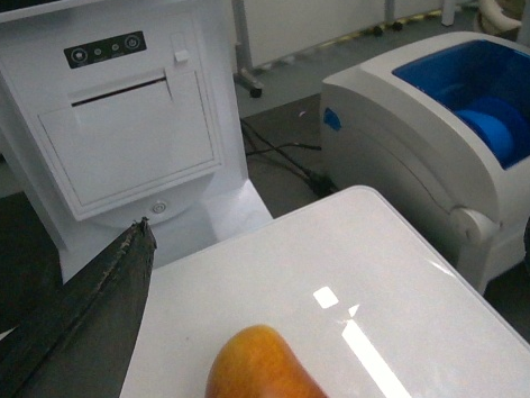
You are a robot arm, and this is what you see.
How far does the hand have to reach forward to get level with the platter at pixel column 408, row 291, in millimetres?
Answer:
149 millimetres forward.
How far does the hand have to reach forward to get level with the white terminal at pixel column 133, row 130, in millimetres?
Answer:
216 millimetres forward.
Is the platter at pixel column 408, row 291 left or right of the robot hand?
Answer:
I'm going with right.
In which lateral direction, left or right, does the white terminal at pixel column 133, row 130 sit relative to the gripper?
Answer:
The white terminal at pixel column 133, row 130? left.
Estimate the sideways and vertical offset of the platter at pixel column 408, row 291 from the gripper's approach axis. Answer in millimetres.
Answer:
It's 73 millimetres right and 190 millimetres down in the gripper's frame.
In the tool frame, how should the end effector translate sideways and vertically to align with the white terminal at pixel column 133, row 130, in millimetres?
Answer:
Shift 126 millimetres left and 94 millimetres down.
